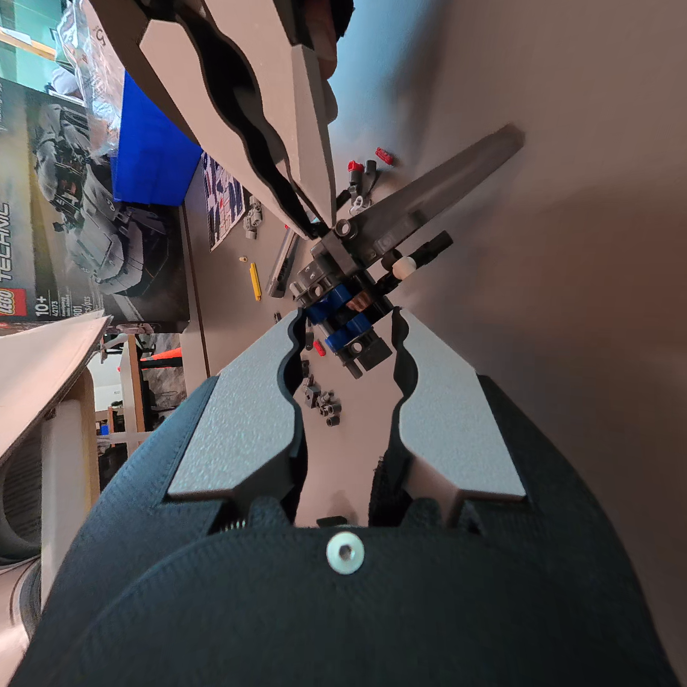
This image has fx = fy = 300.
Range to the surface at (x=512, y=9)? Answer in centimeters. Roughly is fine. 13 centimeters
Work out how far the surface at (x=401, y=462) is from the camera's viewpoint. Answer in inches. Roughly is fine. 3 inches
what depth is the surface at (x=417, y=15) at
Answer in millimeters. 167 millimeters
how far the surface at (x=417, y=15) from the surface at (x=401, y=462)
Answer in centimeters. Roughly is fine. 23 centimeters
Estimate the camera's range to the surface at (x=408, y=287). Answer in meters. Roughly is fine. 0.18 meters
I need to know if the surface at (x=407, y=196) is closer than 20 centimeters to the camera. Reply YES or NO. YES
